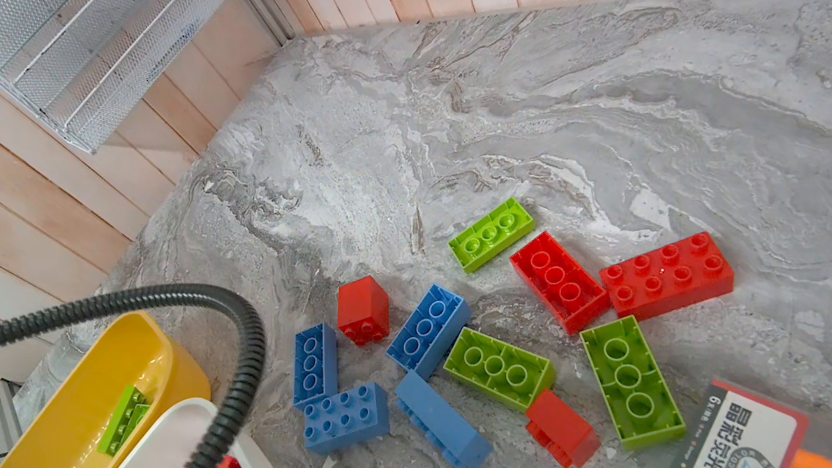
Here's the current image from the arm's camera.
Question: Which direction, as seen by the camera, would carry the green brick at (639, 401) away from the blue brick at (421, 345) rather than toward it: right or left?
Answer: right

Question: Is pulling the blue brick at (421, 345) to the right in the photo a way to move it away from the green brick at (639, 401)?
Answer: no

